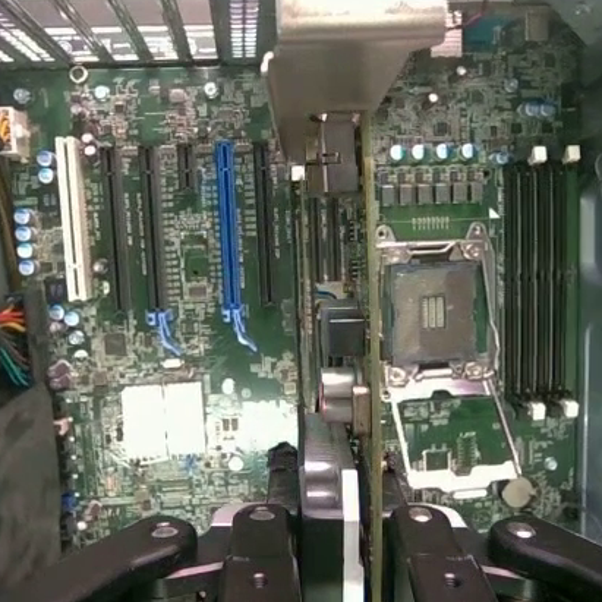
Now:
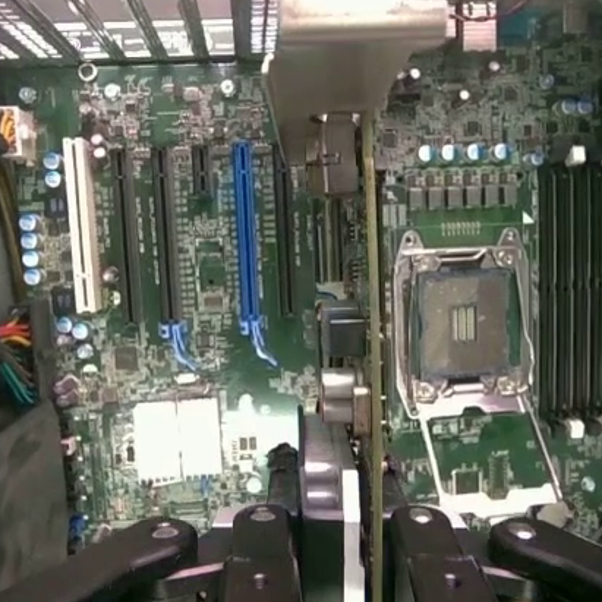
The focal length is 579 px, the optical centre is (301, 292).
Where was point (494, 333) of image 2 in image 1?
[462, 321]
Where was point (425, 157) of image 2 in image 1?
[397, 156]
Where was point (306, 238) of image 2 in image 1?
[285, 231]
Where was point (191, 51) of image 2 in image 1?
[176, 55]
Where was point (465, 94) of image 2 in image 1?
[434, 97]
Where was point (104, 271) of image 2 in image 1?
[94, 262]
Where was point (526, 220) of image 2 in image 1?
[492, 215]
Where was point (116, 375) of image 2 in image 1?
[105, 360]
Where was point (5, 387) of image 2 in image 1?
[1, 370]
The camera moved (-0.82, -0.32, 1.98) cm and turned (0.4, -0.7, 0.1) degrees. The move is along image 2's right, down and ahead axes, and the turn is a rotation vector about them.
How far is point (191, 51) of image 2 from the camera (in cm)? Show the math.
In image 1: (176, 55)
Lens distortion: small
Without the rotation = (176, 55) rotated by (-0.4, 0.7, -0.1) degrees = (183, 61)
Disparity in y = 61 − 51 = 10 px
Pixels from centre = 61 − 292 = -231 px
Depth = (focal length × move down − pixels from centre × move ahead) / disparity = (579 × (-0.32) − (-231) × 1.98) / 10 = (-185.28 − (-457.38)) / 10 = 272.1 / 10 = 27.2 cm
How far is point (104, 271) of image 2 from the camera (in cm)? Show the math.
In image 1: (94, 262)
Lens distortion: small
Without the rotation = (94, 262) rotated by (-0.4, 0.7, -0.1) degrees = (102, 267)
Disparity in y = 267 − 271 = -4 px, too small to triangulate
Depth by eye ≈ 29.7 cm
